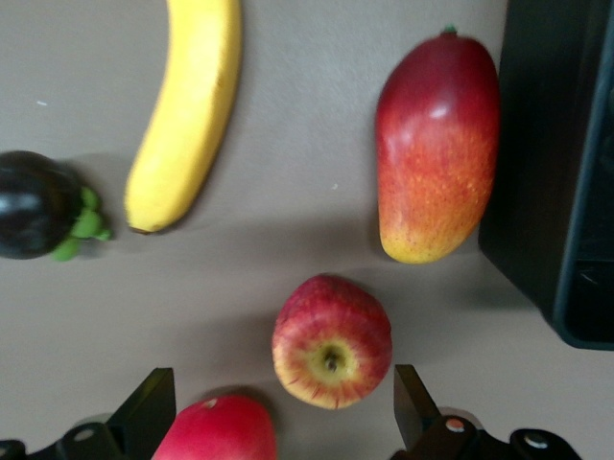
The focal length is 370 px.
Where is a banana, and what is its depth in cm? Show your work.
Location: (184, 134)
Opposite edges: (154, 108), (226, 124)
Size in pixels = √((226 − 154)² + (124 − 108)²) = 74 px
Actual size ≈ 3.9 cm
Depth = focal length × actual size / size in pixels = 370 × 3.9 / 74 = 19.5 cm
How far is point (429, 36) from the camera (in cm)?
21.6
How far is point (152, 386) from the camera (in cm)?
13.1
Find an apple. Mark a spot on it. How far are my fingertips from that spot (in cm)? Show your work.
Where the fingertips would meet: at (286, 374), depth ≈ 16.4 cm
Apple: at (331, 334), depth ≈ 19.7 cm
Forward = object depth − fingertip depth = 19.7 − 16.4 = 3.3 cm
Right of the fingertips ≈ 2.2 cm
Down from the fingertips ≈ -0.9 cm
Total distance = √(forward² + right² + down²) = √(3.3² + 2.2² + (-0.9)²) = 4.1 cm
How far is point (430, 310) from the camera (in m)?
0.25
